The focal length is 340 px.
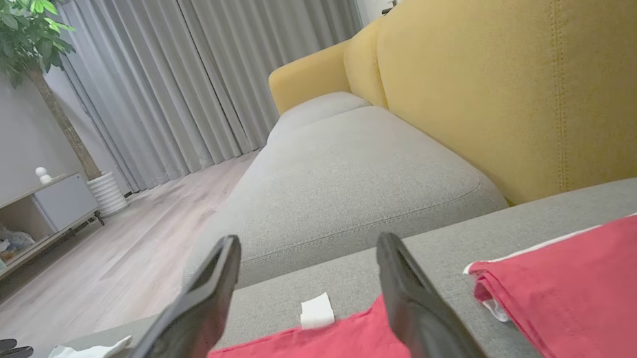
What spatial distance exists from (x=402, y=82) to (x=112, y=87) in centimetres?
339.1

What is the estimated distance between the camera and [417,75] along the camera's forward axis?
0.937 meters

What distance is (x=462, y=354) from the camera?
2.48 inches

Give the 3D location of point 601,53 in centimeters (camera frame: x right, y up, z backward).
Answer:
(32.4, 14.3, -40.6)

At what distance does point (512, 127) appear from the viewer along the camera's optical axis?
1.721 ft

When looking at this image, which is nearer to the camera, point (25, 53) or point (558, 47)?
point (558, 47)

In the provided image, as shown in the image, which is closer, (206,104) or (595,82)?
(595,82)

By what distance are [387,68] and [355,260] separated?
108.6cm

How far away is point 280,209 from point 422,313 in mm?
532

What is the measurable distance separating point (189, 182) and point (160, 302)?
7.163ft

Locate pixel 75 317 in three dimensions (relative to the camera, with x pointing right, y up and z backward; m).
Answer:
(-1.008, -0.570, -1.281)

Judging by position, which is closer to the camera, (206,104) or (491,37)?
(491,37)

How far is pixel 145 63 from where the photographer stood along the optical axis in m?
3.414

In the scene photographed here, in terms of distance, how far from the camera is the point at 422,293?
0.079m

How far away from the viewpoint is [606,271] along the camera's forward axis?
0.172 metres

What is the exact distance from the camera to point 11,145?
2.515 metres

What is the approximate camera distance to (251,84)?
3508 millimetres

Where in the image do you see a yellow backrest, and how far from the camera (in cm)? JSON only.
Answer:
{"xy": [550, 68], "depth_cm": 43.9}
